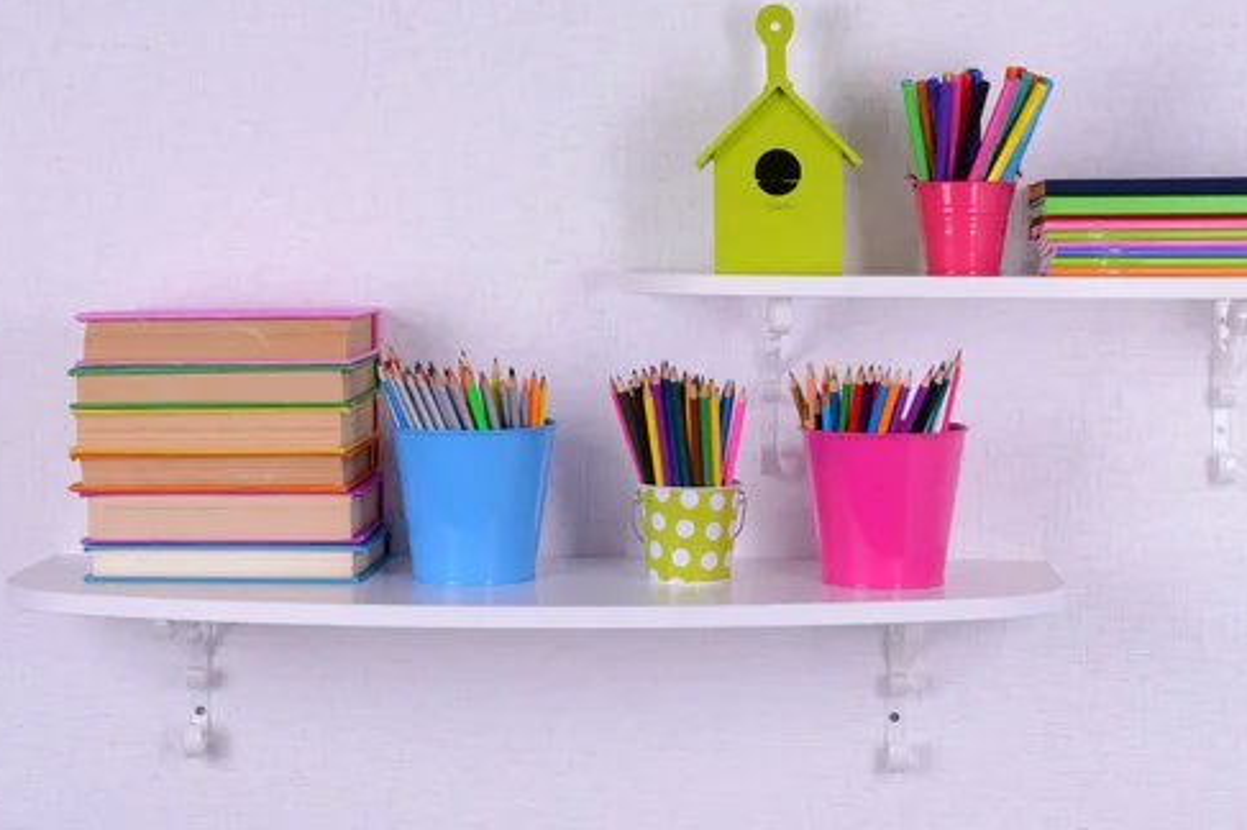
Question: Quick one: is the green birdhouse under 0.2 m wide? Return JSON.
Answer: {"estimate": true}

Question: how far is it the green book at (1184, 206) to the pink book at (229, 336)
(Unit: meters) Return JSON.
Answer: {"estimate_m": 0.66}

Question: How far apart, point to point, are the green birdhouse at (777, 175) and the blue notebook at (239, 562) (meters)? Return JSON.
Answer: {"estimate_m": 0.45}

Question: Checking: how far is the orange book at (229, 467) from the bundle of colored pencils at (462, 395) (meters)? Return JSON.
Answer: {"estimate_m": 0.17}

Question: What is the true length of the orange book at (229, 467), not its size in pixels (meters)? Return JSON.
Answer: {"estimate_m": 0.20}

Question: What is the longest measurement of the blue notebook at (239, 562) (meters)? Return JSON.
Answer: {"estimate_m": 0.20}

